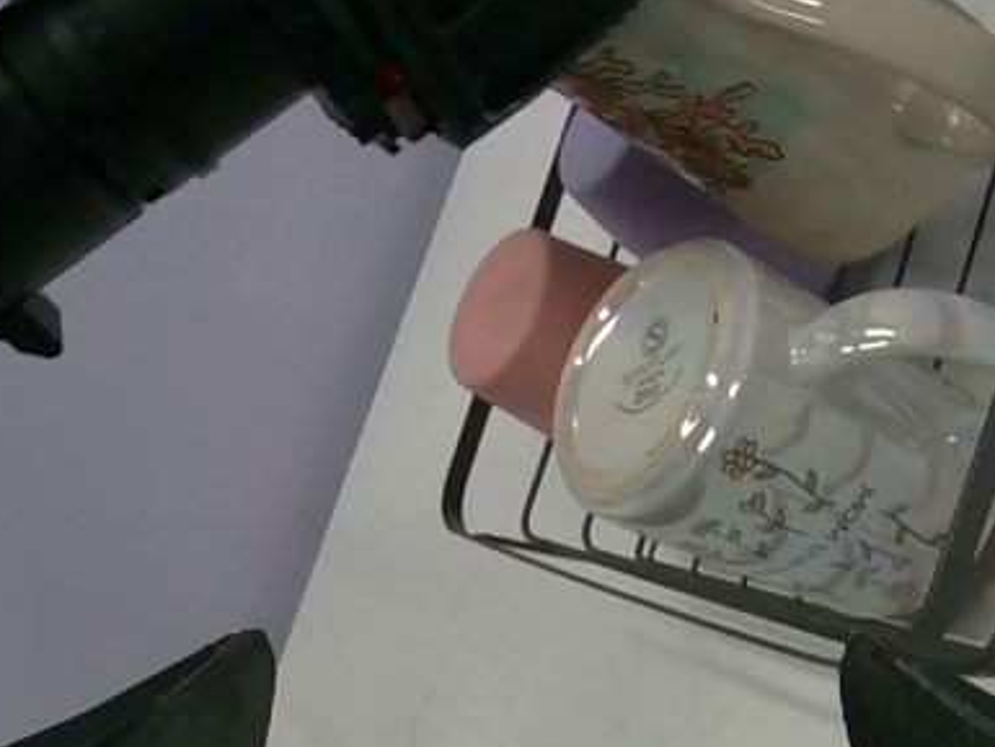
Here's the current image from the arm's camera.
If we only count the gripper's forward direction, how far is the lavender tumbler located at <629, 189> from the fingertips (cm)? 24.5 cm in the pointing direction.
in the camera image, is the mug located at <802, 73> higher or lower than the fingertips The mug located at <802, 73> is higher in the camera image.
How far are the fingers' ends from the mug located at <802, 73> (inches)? About 7.4 in.
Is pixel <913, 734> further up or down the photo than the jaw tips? In the photo, pixel <913, 734> appears further down.
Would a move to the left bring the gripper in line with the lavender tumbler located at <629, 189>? No
